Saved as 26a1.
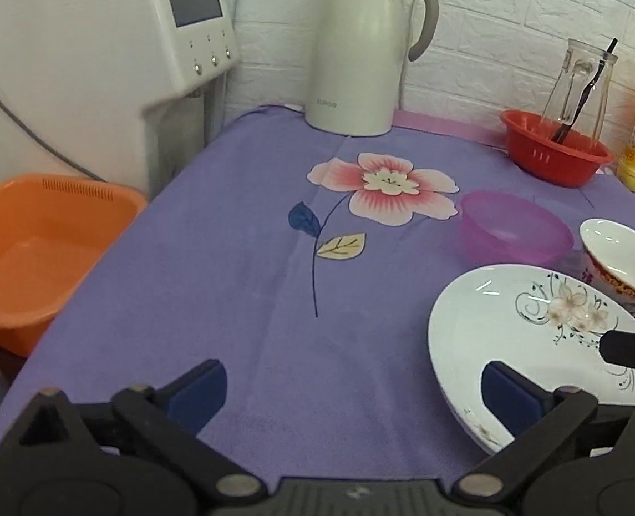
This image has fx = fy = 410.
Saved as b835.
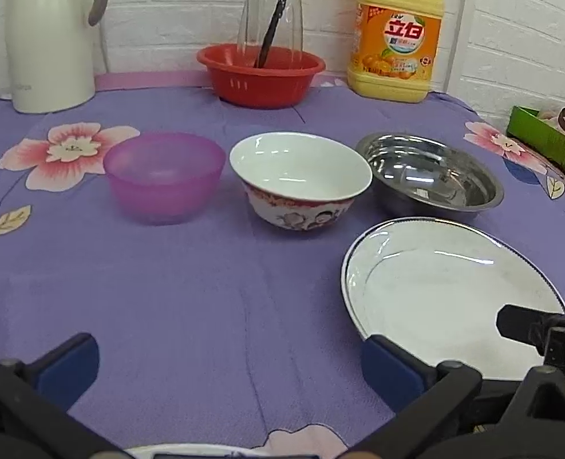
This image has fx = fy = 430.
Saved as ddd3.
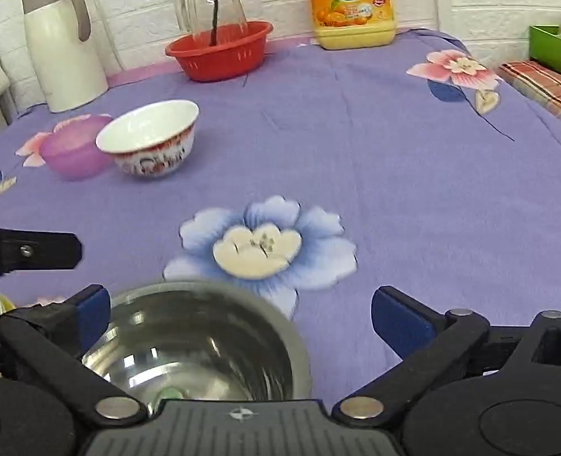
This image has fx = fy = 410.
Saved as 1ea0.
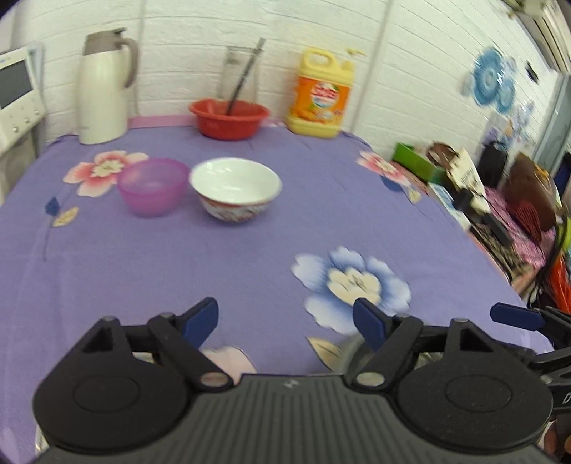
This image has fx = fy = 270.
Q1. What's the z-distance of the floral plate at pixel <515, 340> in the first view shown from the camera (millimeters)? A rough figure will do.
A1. approximately 250 mm

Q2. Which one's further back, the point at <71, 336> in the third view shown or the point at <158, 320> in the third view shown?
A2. the point at <158, 320> in the third view shown

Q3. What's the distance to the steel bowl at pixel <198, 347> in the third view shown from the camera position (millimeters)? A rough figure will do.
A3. approximately 210 mm

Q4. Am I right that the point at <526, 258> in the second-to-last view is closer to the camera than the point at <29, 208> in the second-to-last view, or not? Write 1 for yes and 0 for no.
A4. 1

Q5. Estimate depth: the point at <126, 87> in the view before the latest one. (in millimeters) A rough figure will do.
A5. approximately 713 mm

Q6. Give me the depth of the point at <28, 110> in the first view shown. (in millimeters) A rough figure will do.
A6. approximately 482 mm

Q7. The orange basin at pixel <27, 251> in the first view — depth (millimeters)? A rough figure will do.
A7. approximately 548 mm

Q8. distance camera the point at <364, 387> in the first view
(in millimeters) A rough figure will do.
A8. approximately 222 mm

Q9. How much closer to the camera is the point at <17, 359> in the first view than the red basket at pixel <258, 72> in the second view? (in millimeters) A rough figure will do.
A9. 152 mm

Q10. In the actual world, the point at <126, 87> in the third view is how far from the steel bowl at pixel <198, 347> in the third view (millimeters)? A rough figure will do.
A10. approximately 648 mm

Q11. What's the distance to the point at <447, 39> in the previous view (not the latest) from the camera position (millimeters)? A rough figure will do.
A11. approximately 635 mm

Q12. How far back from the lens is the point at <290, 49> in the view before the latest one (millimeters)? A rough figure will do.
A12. approximately 701 mm

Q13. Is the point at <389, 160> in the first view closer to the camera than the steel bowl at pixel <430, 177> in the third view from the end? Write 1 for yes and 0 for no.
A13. 0

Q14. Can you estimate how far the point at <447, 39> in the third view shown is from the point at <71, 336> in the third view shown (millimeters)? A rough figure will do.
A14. approximately 736 mm

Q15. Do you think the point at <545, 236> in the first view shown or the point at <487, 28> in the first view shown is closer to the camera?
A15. the point at <545, 236> in the first view shown

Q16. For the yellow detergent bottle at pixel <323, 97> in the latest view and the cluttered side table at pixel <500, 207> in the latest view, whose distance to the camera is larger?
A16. the cluttered side table

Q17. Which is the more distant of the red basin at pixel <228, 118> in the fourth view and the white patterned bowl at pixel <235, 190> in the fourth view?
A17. the red basin

